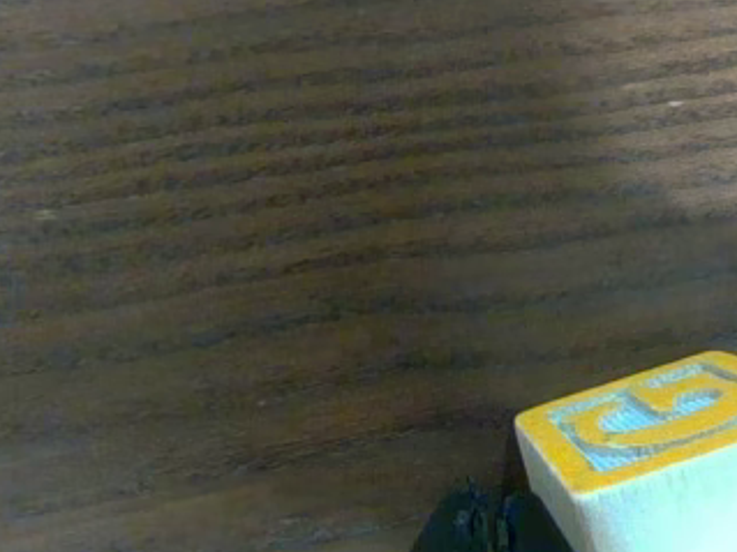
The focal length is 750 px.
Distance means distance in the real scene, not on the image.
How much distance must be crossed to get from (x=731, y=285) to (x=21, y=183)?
8.9 centimetres

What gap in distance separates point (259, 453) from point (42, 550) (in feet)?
0.09

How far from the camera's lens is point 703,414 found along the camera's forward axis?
0.08 meters

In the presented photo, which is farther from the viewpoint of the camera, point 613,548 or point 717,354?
point 717,354

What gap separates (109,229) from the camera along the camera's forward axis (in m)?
0.09

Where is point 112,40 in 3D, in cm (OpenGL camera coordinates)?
(-2.9, 2.7, -9.1)

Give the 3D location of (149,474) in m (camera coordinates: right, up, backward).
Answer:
(-0.026, -0.024, -0.095)

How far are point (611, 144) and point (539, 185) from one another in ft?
0.04

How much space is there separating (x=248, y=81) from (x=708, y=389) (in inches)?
2.60

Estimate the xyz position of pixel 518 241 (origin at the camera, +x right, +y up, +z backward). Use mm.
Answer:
(19, 4, -95)

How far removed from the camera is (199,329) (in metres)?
0.09

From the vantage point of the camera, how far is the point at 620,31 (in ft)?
0.30

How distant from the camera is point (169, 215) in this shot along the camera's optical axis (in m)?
0.09

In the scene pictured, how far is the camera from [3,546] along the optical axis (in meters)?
0.10

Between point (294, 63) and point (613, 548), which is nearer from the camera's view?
point (613, 548)

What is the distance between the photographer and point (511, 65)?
9.3 cm

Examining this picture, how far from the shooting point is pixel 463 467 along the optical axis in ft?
0.32

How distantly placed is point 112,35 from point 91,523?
0.06 metres

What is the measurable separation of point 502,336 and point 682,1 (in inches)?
1.98

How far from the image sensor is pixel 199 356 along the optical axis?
9.5cm
